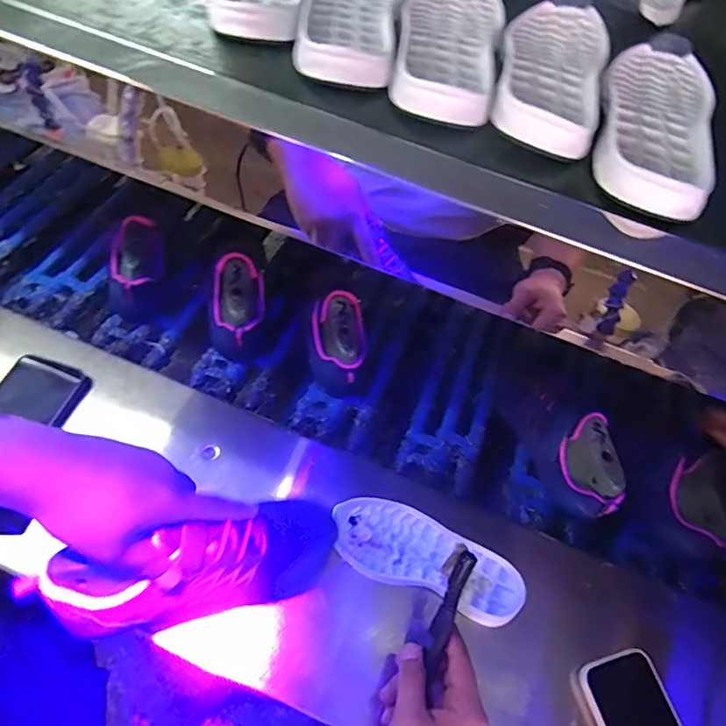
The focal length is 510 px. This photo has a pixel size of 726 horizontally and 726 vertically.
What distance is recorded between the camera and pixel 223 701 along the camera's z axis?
1079 millimetres

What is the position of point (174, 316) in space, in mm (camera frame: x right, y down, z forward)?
(-266, -66, 727)

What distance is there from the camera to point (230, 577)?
42.9cm

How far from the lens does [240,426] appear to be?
606mm

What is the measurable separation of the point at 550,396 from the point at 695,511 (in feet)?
0.659

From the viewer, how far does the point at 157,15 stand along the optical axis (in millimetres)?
431

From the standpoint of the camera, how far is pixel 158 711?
1.053m

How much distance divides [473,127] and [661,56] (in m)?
0.237

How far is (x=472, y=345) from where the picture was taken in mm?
772

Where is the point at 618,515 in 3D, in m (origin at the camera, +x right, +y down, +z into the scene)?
(0.333, 0.198, 0.669)

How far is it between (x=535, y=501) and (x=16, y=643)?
0.643m

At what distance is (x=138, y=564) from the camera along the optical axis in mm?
378

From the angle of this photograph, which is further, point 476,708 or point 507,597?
point 507,597

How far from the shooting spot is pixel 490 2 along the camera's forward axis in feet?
1.665

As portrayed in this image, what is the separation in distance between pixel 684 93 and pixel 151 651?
1305mm

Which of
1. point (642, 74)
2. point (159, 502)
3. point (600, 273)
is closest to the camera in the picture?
point (159, 502)

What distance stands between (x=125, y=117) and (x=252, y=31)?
44.1cm

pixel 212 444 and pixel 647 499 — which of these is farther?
pixel 647 499

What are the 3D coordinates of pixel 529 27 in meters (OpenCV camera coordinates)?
(0.161, -0.324, 0.496)

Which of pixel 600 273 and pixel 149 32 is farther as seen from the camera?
pixel 600 273

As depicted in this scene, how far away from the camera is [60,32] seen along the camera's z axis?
1.234ft

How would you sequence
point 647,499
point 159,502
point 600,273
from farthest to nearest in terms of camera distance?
point 600,273 → point 647,499 → point 159,502

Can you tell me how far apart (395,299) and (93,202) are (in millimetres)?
518
